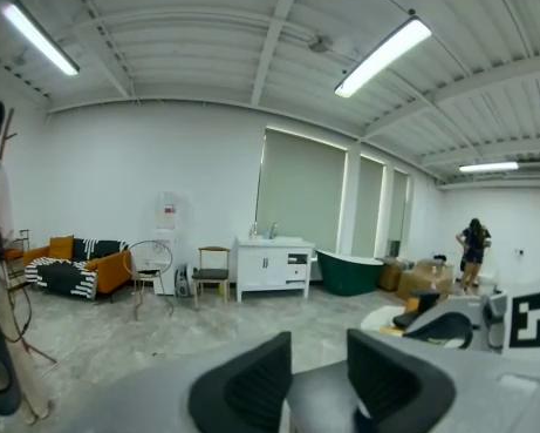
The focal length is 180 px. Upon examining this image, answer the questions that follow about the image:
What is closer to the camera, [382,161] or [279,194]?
[279,194]

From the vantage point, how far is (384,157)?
3.167m

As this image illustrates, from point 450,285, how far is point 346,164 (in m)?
2.852

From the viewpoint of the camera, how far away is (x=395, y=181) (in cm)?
331.4

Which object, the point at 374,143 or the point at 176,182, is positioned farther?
the point at 374,143

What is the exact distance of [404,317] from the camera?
308 mm

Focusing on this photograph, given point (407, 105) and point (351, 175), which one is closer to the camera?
point (407, 105)

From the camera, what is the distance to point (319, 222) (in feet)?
9.784

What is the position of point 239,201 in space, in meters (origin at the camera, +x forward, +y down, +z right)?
(2.687, -0.226, -0.448)

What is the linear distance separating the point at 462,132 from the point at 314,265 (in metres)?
3.398

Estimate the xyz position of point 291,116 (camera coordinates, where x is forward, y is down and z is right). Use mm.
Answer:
(2618, -1537, 264)

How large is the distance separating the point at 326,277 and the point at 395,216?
2341mm

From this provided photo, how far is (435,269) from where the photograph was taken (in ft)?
5.796

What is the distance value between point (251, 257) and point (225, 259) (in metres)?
0.343

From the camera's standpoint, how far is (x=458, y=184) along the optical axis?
2951 mm

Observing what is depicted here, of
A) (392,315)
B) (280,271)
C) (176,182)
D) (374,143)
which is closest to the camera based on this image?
(392,315)

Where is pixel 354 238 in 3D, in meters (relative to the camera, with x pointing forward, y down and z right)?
(3.112, 0.402, 1.600)

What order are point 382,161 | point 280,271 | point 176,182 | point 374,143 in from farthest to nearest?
point 382,161 → point 374,143 → point 176,182 → point 280,271

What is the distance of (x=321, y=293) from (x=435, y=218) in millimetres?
3971

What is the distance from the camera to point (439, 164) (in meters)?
2.997

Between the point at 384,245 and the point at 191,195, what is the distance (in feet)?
11.837

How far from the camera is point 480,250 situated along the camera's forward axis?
1.714 metres

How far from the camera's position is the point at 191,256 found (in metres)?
2.514
